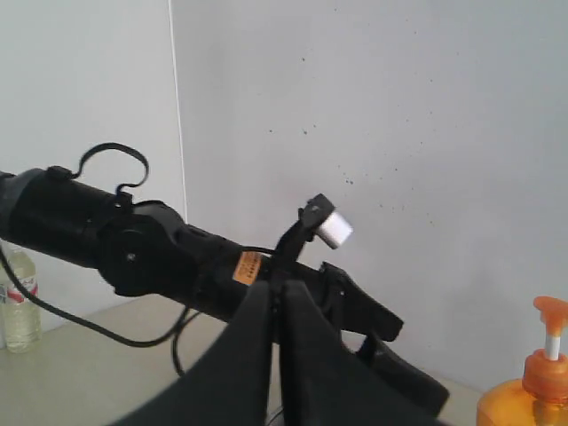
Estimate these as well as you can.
1. Current distance from fingertips to the bottle located at x=535, y=398 (cm)?
My estimate: 33.0 cm.
